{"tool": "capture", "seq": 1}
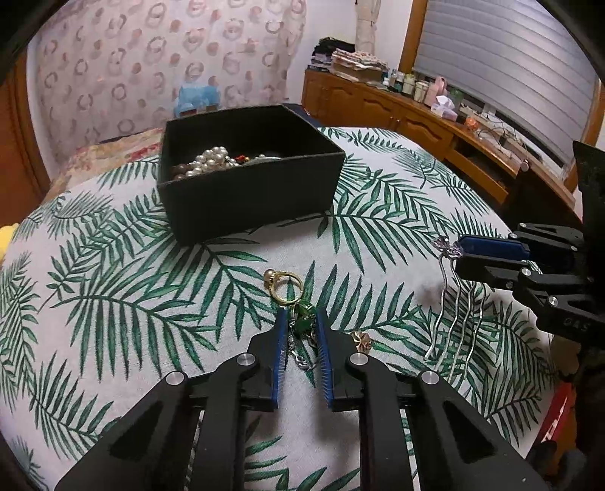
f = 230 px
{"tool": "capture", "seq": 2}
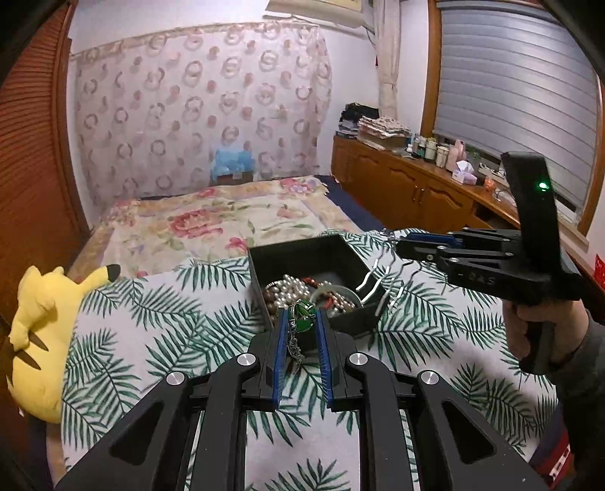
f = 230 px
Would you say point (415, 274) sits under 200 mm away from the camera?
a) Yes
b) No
b) No
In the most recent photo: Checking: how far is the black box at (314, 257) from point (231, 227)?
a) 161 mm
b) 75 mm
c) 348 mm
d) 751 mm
d) 751 mm
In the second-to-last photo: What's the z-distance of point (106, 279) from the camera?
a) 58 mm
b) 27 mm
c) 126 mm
c) 126 mm
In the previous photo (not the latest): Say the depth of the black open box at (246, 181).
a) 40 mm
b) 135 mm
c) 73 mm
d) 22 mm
b) 135 mm
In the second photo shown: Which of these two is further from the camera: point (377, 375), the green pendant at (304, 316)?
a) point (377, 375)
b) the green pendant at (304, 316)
b) the green pendant at (304, 316)
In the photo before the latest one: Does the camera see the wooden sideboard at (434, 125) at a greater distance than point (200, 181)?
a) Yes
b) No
a) Yes
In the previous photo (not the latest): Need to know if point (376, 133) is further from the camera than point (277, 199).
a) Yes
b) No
a) Yes
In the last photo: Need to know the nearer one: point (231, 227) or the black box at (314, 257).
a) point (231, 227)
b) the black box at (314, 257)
b) the black box at (314, 257)
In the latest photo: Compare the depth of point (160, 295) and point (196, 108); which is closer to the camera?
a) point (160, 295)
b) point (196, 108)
a) point (160, 295)
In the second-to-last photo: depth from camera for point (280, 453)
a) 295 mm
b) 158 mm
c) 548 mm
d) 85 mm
d) 85 mm
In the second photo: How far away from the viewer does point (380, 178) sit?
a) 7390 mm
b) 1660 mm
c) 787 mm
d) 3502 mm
b) 1660 mm
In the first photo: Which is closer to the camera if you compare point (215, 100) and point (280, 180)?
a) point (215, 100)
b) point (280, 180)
b) point (280, 180)
